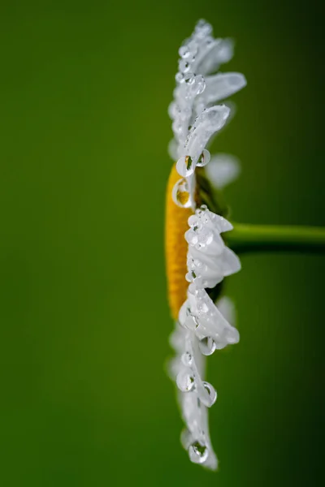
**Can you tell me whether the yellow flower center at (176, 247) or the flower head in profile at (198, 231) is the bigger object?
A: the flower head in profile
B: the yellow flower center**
A

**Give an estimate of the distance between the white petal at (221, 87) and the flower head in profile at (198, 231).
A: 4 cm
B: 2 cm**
B

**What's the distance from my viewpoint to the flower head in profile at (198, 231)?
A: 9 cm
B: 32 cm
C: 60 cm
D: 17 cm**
A

